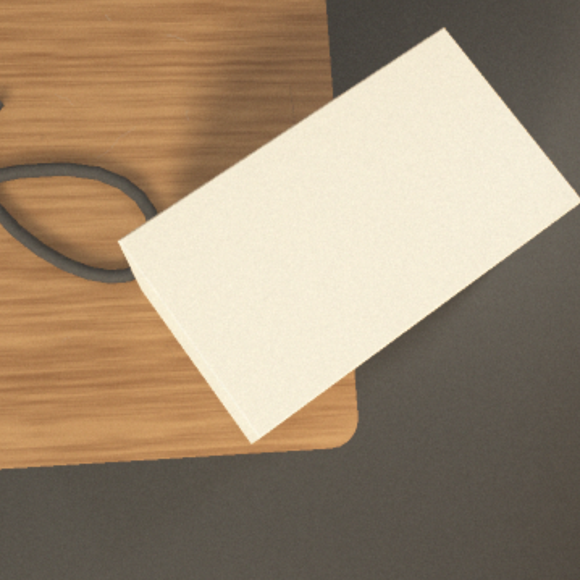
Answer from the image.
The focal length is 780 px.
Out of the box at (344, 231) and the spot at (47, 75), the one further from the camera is the spot at (47, 75).
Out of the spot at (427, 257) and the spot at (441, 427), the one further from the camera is the spot at (441, 427).
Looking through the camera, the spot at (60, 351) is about 36.0 cm away.
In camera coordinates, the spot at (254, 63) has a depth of 39.9 cm.
